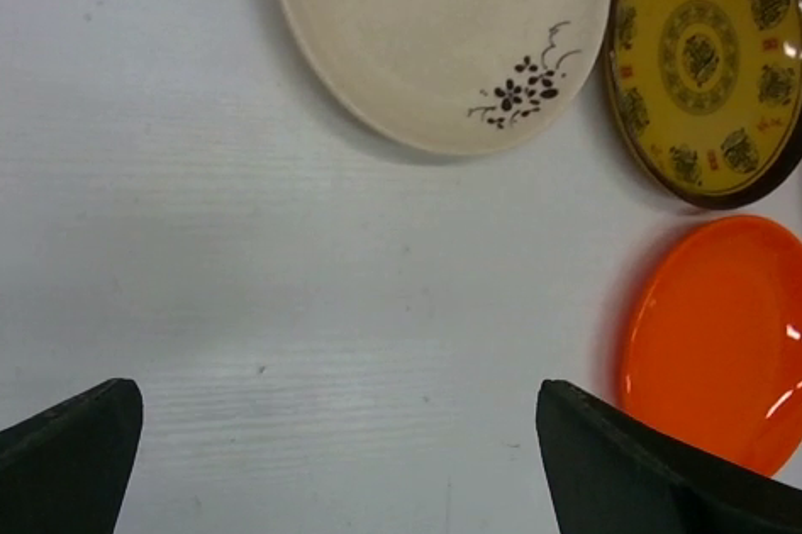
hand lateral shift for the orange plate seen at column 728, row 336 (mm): right 201
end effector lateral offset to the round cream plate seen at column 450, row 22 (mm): right 42
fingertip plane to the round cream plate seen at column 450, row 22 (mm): 185
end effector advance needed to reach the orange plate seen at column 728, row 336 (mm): 133
